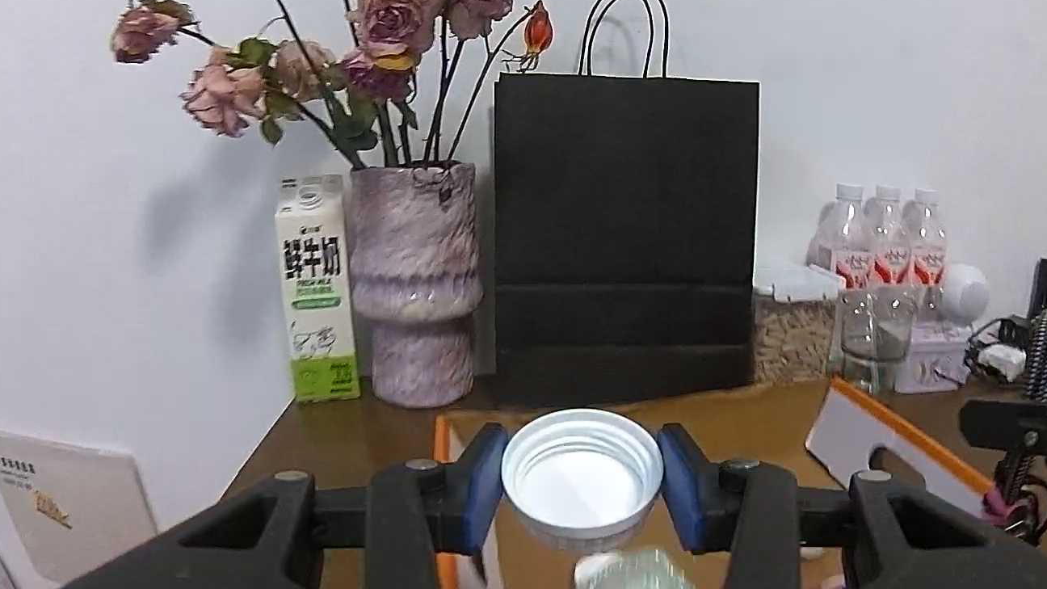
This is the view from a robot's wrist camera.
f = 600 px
Comparing how far the orange-edged cardboard box and the black paper bag are from the camera, the nearer is the orange-edged cardboard box.
For the white screw cap, the width is 3.4 centimetres.
From the viewpoint of this photo, the white screw cap is 12.9 centimetres away.
The milk carton seen at (316,291) and the white screw cap seen at (582,485) sit about 52.4 centimetres from each other.
